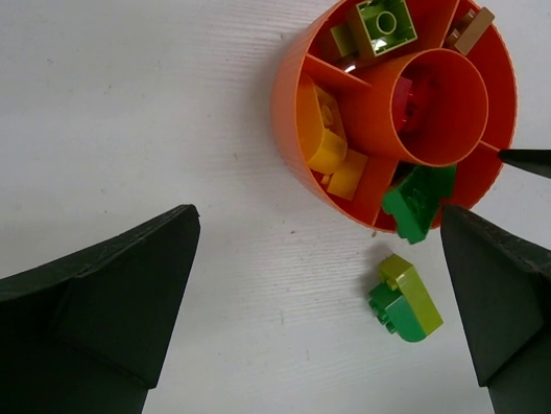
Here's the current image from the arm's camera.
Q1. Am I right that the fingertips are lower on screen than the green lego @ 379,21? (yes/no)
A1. Yes.

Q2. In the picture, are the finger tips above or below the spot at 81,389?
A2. Above.

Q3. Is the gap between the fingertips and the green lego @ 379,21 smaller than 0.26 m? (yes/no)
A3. Yes.

